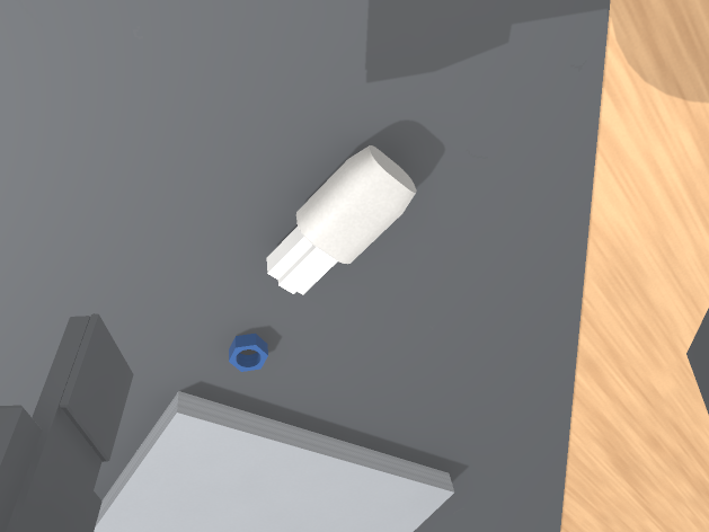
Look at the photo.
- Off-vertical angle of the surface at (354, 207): 87 degrees
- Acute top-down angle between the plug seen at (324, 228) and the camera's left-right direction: 47 degrees
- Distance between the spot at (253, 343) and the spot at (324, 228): 5 centimetres
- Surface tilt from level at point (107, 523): 1 degree
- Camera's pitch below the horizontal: 52 degrees
